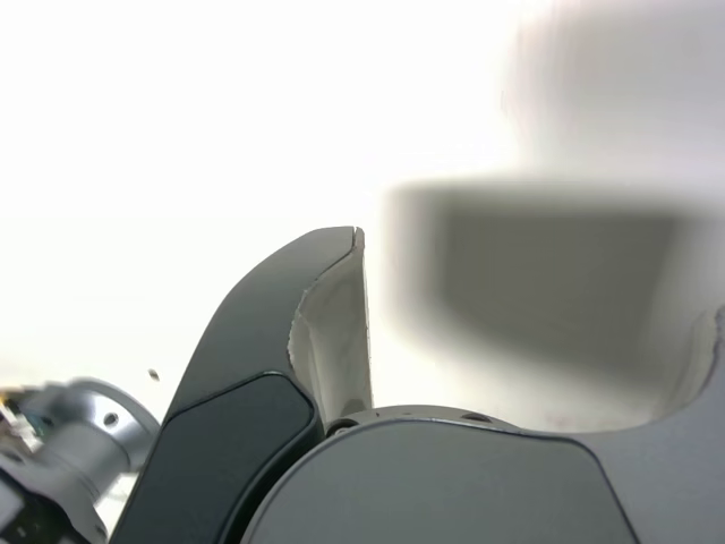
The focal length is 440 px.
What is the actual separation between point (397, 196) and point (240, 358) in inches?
5.35

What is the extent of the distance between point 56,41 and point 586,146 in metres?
0.241

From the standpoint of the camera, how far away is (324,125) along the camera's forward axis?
0.191 metres

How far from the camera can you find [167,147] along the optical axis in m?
0.221

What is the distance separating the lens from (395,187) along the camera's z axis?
0.642 feet

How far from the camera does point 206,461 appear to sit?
0.062 meters

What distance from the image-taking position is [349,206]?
0.680 feet

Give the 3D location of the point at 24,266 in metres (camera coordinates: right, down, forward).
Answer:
(-0.236, -0.004, 0.308)

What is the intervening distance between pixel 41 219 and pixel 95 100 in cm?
10.5

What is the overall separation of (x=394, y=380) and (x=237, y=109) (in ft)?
0.545

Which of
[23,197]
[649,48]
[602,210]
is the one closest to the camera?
[649,48]

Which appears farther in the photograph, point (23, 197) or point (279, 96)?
point (23, 197)

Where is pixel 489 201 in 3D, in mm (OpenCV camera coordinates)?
(55, -30, 186)

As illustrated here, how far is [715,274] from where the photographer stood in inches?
6.84

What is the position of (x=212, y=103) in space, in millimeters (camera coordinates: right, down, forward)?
(-67, -77, 201)

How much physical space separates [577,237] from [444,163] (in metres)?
0.063

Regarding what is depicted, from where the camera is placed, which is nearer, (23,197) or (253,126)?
(253,126)

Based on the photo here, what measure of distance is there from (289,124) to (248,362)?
0.145 metres

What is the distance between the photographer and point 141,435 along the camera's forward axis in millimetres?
355

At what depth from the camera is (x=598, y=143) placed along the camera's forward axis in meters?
0.162

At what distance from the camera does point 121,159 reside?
233 millimetres

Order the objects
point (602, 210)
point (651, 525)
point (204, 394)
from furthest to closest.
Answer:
point (602, 210), point (204, 394), point (651, 525)

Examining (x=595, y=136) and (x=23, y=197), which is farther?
(x=23, y=197)
